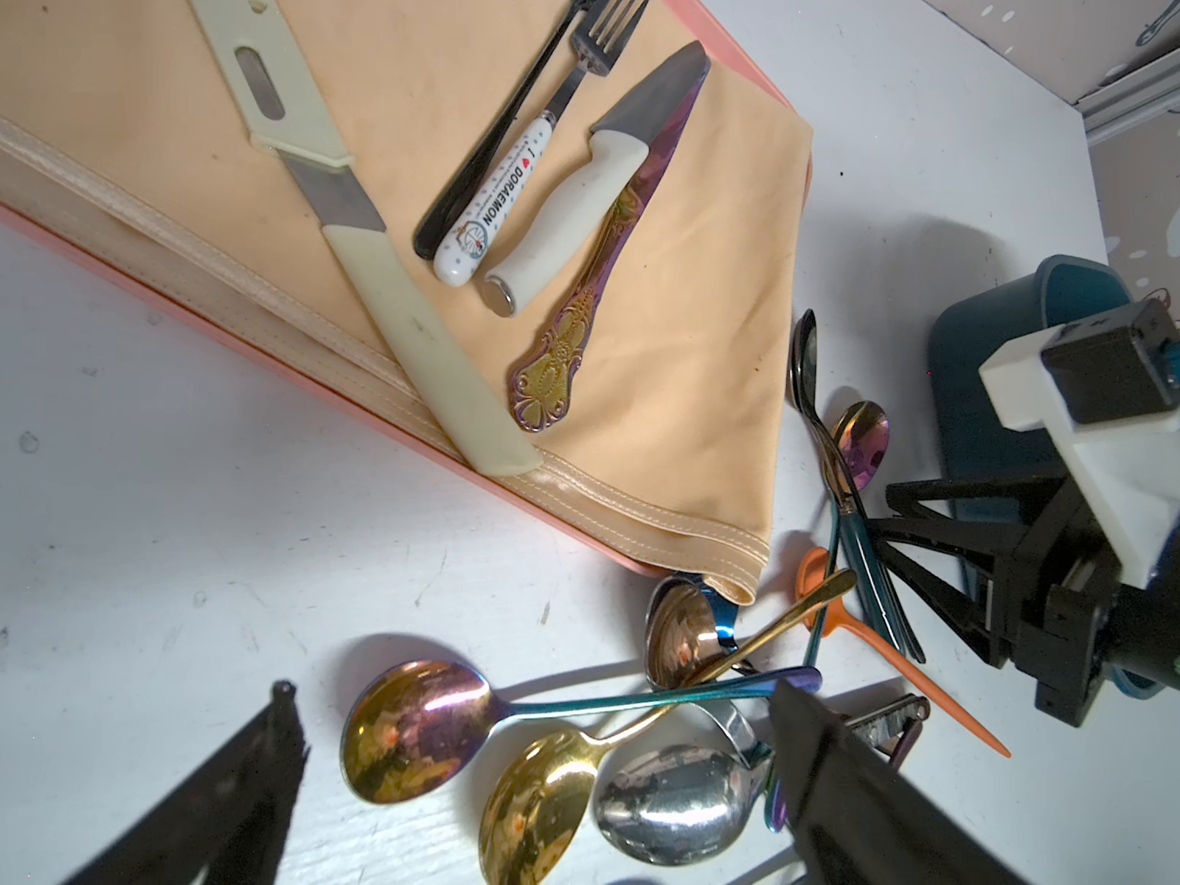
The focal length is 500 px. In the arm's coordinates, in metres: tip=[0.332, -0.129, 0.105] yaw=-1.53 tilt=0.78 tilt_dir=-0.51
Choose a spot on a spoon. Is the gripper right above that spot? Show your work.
Spoon: at (534, 813)
Going straight down, the gripper lands at: (419, 629)
Offset right in the picture ≈ 0.038 m
Offset up in the picture ≈ -0.058 m
Picture right, in the arm's axes = (cos(yaw), sin(yaw)) = (cos(-1.53), sin(-1.53)) = (0.041, -0.999)
Picture up, in the arm's axes = (-sin(yaw), cos(yaw)) = (0.999, 0.041)
Move = offset right × picture right + offset up × picture up = 0.038 × (0.041, -0.999) + (-0.058) × (0.999, 0.041) = (-0.056, -0.040) m
Target = tip + move = (0.332, -0.129) + (-0.056, -0.040) = (0.276, -0.169) m
Length of the move = √((-0.056)² + (-0.040)²) = 0.069 m
Lined up (within 0.02 m)? 0.069 ≥ 0.02, so no
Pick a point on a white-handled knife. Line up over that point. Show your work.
White-handled knife: at (263, 66)
Going straight down, the gripper lands at: (419, 629)
Offset right in the picture ≈ -0.062 m
Offset up in the picture ≈ 0.177 m
Picture right, in the arm's axes = (cos(yaw), sin(yaw)) = (cos(-1.53), sin(-1.53)) = (0.041, -0.999)
Picture up, in the arm's axes = (-sin(yaw), cos(yaw)) = (0.999, 0.041)
Move = offset right × picture right + offset up × picture up = -0.062 × (0.041, -0.999) + 0.177 × (0.999, 0.041) = (0.174, 0.069) m
Target = tip + move = (0.332, -0.129) + (0.174, 0.069) = (0.506, -0.060) m
Length of the move = √(0.174² + 0.069²) = 0.187 m
Lined up already (within 0.02 m)? 0.187 ≥ 0.02, so no
